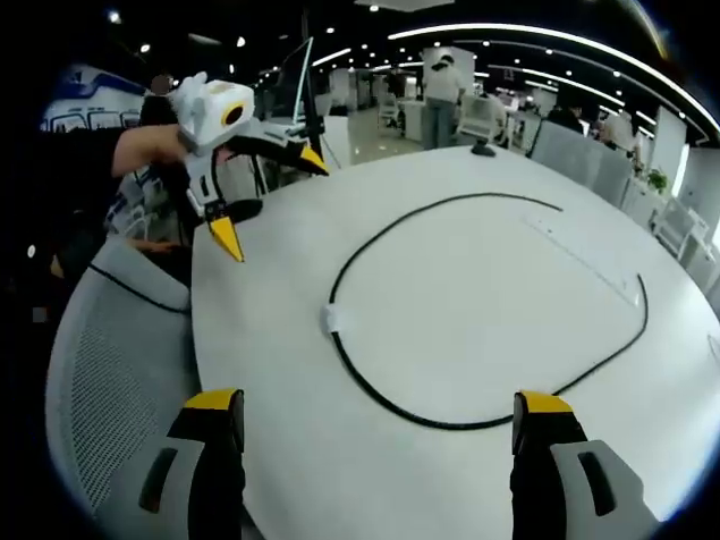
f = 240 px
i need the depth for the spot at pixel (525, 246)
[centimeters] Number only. 33.0
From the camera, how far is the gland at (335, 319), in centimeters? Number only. 25.6
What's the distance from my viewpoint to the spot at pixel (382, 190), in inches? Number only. 19.6
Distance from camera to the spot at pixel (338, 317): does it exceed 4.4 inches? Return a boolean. true
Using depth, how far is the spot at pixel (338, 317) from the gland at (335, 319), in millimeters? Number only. 5
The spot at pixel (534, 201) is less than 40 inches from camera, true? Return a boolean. true
